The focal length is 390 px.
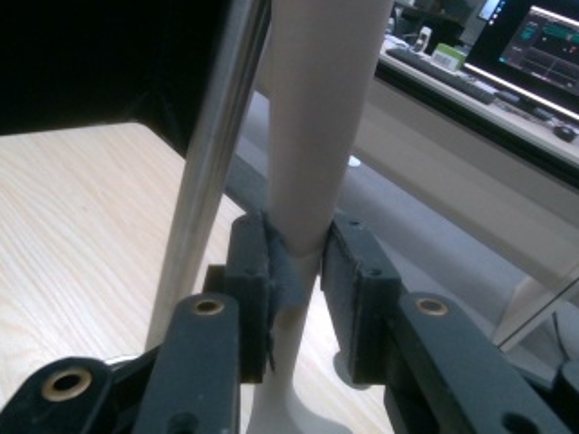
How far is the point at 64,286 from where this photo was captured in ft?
1.279

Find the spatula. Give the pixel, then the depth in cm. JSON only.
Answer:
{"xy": [319, 118], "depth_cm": 7.7}

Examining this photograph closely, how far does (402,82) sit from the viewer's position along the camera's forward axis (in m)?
1.465

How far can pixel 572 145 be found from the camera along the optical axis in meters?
1.335

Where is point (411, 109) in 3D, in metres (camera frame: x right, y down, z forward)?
(0.447, -0.398, 1.489)

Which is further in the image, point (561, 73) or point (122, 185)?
point (561, 73)

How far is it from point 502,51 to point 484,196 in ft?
1.890

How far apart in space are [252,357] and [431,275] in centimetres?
187.8

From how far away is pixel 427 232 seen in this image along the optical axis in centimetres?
213.3

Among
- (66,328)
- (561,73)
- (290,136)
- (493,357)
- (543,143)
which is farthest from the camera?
(561,73)

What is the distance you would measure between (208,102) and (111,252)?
36.6cm

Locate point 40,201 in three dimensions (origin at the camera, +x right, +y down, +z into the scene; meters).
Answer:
(-0.313, -0.019, 0.470)

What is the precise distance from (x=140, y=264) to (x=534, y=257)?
1.365m

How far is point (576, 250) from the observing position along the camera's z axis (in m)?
1.300

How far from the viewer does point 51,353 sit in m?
0.334

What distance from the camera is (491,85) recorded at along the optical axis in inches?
63.22

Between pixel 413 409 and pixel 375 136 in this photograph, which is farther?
pixel 375 136

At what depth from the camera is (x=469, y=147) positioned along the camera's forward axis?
1400 millimetres
